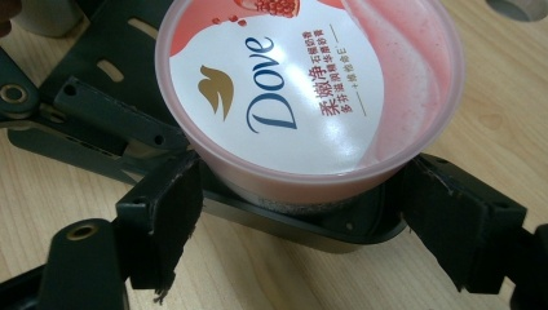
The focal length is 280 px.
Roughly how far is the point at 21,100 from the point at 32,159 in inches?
4.37

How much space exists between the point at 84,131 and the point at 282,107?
6.2 cm

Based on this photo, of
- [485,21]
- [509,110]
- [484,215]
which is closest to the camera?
[484,215]

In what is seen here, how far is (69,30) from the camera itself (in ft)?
0.646

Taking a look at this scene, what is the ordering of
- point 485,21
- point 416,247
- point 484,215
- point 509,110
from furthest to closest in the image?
point 485,21, point 509,110, point 416,247, point 484,215

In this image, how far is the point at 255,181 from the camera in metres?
0.068

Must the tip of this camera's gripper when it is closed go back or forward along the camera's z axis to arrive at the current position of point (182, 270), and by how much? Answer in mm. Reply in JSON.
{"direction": "forward", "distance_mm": 25}

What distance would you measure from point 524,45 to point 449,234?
0.211 meters

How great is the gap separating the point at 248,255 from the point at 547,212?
0.533 feet

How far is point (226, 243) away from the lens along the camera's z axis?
0.143m

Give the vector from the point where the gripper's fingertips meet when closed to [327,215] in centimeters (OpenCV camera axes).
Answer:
(1.9, 2.4, 3.0)

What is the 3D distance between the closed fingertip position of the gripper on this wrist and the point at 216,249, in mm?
63

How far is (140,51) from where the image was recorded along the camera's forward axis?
19.0cm

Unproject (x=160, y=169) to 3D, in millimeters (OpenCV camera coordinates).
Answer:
(-30, 4, 74)

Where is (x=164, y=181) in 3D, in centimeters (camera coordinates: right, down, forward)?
(-2.6, 0.6, 6.7)

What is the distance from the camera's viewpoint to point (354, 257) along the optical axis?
0.464ft

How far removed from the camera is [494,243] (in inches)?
2.44

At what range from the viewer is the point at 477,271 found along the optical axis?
65 millimetres

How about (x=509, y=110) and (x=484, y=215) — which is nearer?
(x=484, y=215)

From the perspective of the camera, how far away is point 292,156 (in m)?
0.065

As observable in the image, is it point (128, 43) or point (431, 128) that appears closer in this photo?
point (431, 128)

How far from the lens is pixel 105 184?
15.4 cm

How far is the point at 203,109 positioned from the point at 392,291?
126 mm

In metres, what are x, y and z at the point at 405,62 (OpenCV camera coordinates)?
(0.035, -0.025, 0.075)

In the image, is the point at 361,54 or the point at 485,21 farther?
the point at 485,21

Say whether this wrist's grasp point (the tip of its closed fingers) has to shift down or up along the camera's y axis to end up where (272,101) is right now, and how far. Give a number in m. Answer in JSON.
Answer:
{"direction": "up", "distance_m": 0.020}

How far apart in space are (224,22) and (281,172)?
0.157ft
